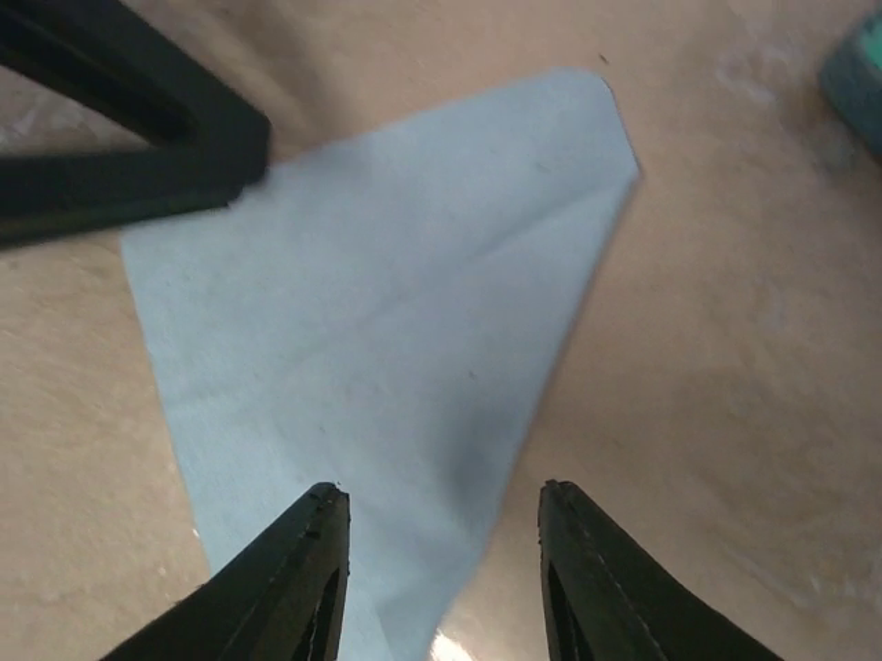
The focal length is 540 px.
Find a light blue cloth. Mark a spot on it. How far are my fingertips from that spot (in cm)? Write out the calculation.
Where the fingertips would meet: at (444, 515), depth ≈ 9.6 cm
Light blue cloth: at (356, 327), depth ≈ 13.8 cm
Forward = object depth − fingertip depth = 13.8 − 9.6 = 4.2 cm
Right of the fingertips ≈ -2.2 cm
Down from the fingertips ≈ -3.3 cm
Distance = √(forward² + right² + down²) = √(4.2² + (-2.2)² + (-3.3)²) = 5.8 cm
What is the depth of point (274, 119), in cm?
14.2
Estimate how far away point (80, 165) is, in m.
0.087
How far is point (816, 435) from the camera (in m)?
0.129
